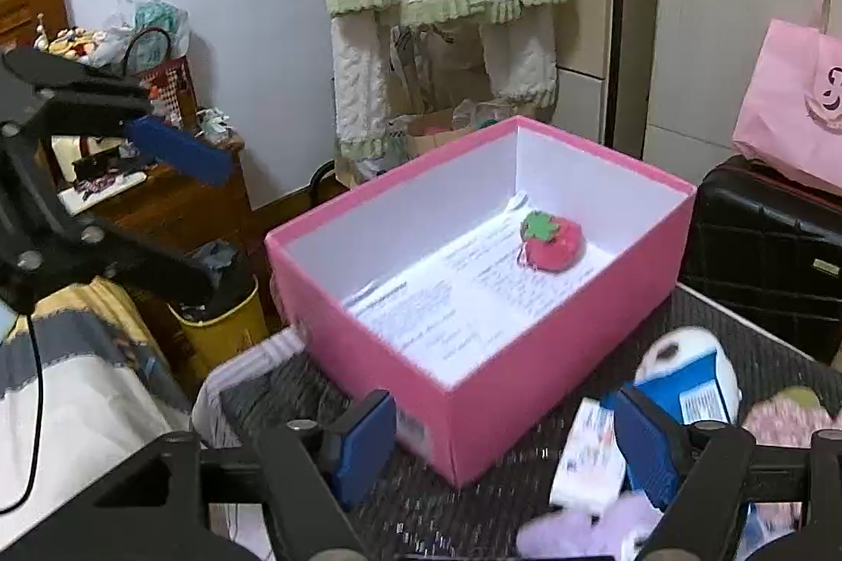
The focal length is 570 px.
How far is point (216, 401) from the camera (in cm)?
41.4
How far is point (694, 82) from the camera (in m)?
1.070
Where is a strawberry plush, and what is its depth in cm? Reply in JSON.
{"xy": [550, 239], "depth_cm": 51.0}
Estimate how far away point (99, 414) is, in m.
0.660
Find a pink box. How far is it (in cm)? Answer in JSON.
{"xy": [361, 253], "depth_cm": 47.3}
